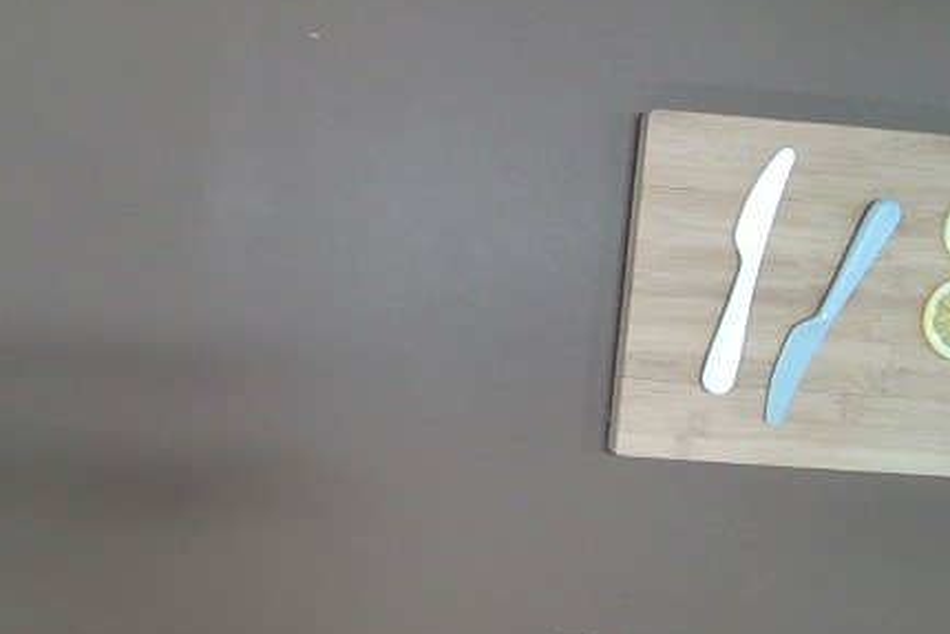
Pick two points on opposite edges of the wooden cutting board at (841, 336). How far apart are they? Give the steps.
Physical size ≈ 23.5 cm
Endpoints: (833, 467), (856, 128)
Size in the image = √((856 - 833)² + (467 - 128)²) = 340 px
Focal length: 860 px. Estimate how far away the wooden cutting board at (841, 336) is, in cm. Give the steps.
Distance = focal length × physical size / size in the image = 860 × 23.5 / 340 = 59.4 cm
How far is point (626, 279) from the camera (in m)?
0.592
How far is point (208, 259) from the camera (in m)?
0.582
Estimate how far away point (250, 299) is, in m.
0.585
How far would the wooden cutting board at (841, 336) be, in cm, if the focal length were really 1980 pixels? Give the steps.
Distance = focal length × physical size / size in the image = 1980 × 23.5 / 340 = 136.9 cm
